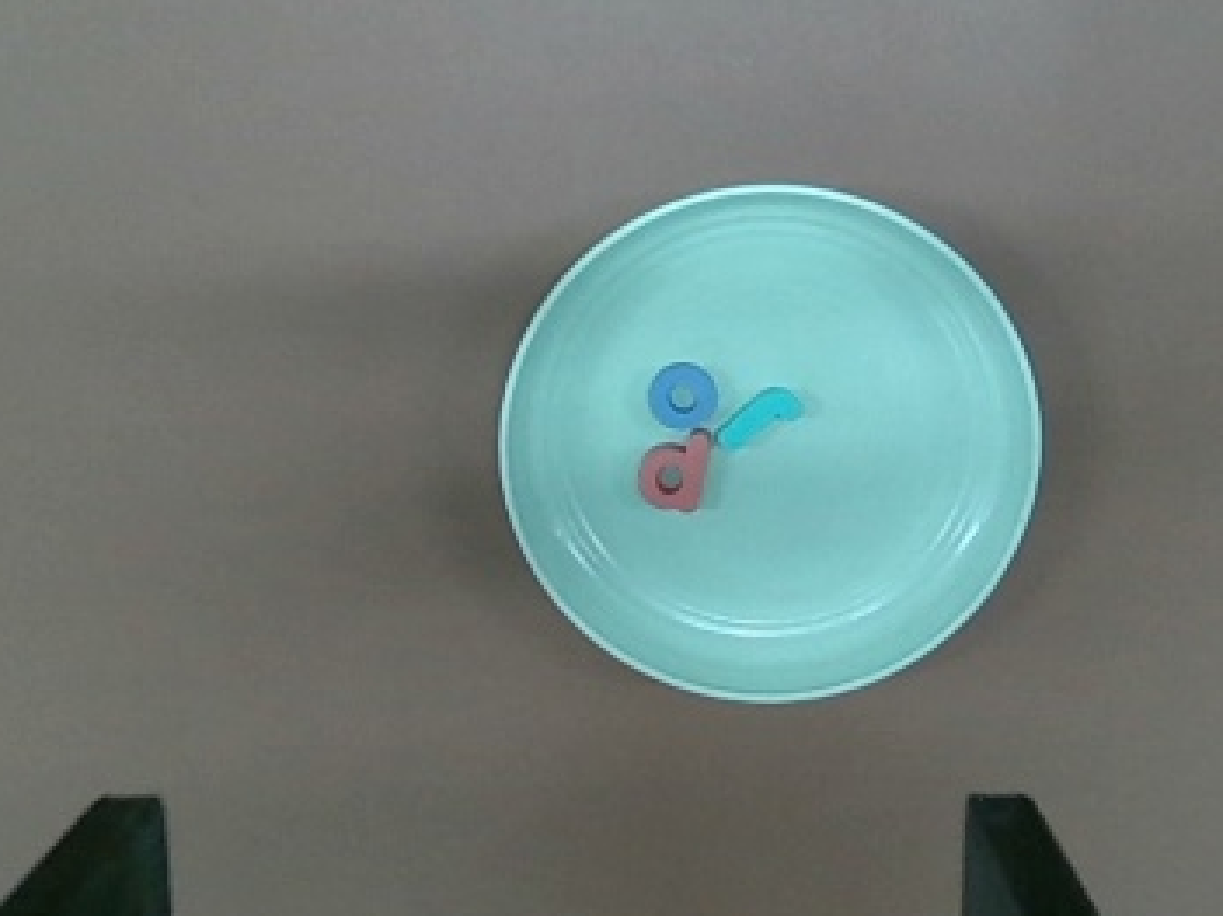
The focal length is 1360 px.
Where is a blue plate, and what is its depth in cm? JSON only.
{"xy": [771, 419], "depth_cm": 50.8}
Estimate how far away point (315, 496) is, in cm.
52.9
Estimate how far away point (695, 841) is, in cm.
55.5
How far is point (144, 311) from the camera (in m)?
0.52
